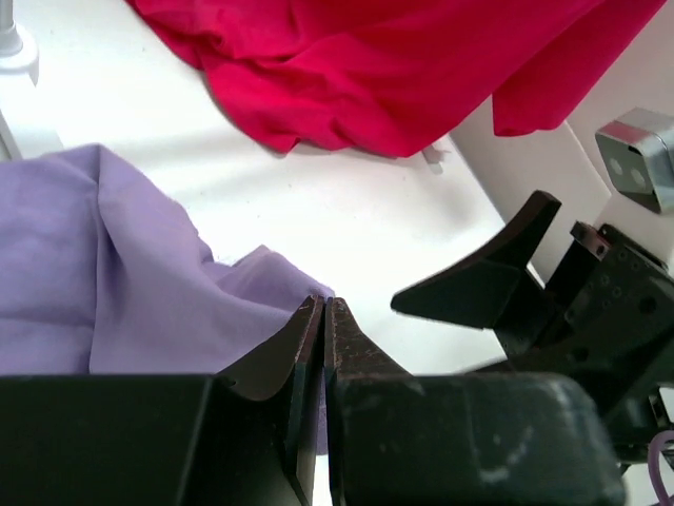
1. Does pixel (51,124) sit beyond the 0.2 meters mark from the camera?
yes
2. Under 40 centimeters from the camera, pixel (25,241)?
yes
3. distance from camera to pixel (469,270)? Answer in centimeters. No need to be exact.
Its depth is about 27 centimeters.
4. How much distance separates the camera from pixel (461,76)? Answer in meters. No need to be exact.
It's about 0.52 meters away.
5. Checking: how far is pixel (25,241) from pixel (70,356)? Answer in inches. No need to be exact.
Just about 3 inches.
